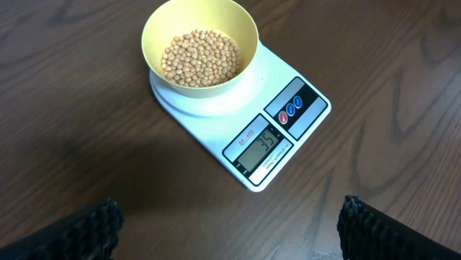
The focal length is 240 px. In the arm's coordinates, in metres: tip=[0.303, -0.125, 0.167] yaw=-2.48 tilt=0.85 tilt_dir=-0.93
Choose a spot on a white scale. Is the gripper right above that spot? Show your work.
White scale: at (252, 123)
Going straight down, the gripper lands at: (226, 221)
Offset right in the picture ≈ 0.029 m
Offset up in the picture ≈ 0.107 m
Picture right, in the arm's axes = (cos(yaw), sin(yaw)) = (cos(-2.48), sin(-2.48)) = (-0.789, -0.614)
Picture up, in the arm's axes = (-sin(yaw), cos(yaw)) = (0.614, -0.789)
Move = offset right × picture right + offset up × picture up = 0.029 × (-0.789, -0.614) + 0.107 × (0.614, -0.789) = (0.043, -0.102) m
New position = tip + move = (0.303, -0.125) + (0.043, -0.102) = (0.346, -0.227) m
Length of the move = √(0.043² + (-0.102)²) = 0.111 m
Lined up (within 0.02 m)? 0.111 ≥ 0.02, so no
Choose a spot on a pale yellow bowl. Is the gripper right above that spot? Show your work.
Pale yellow bowl: at (183, 15)
Going straight down, the gripper lands at: (226, 221)
Offset right in the picture ≈ -0.055 m
Offset up in the picture ≈ 0.221 m
Picture right, in the arm's axes = (cos(yaw), sin(yaw)) = (cos(-2.48), sin(-2.48)) = (-0.789, -0.614)
Picture up, in the arm's axes = (-sin(yaw), cos(yaw)) = (0.614, -0.789)
Move = offset right × picture right + offset up × picture up = -0.055 × (-0.789, -0.614) + 0.221 × (0.614, -0.789) = (0.179, -0.141) m
New position = tip + move = (0.303, -0.125) + (0.179, -0.141) = (0.482, -0.266) m
Length of the move = √(0.179² + (-0.141)²) = 0.228 m
Lined up (within 0.02 m)? 0.228 ≥ 0.02, so no
